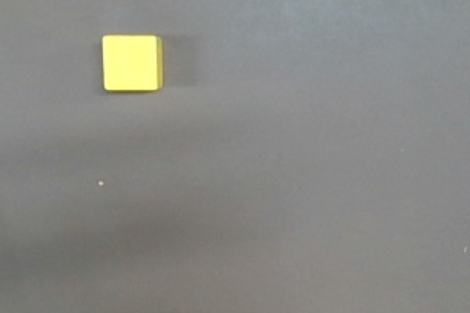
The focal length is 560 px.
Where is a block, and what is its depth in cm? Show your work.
Pixel: (132, 63)
Edges: (102, 63), (163, 63)
Size in the image = 163 - 102 = 61 px
True size ~ 5.5 cm
Distance from the camera = focal length * true size / size in the image = 560 * 5.5 / 61 = 50.5 cm
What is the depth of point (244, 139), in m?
0.576
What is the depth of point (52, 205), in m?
0.599
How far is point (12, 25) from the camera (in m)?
0.560
